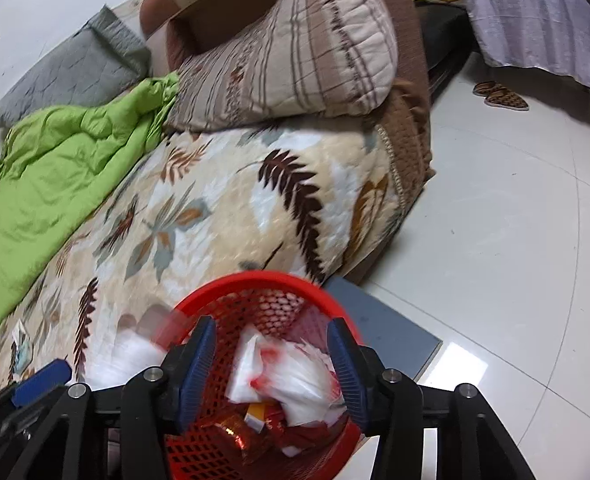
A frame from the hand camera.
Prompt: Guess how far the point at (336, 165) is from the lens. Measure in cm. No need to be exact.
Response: 34

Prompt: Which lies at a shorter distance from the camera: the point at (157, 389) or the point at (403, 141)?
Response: point at (157, 389)

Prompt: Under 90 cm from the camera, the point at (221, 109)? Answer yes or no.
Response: yes

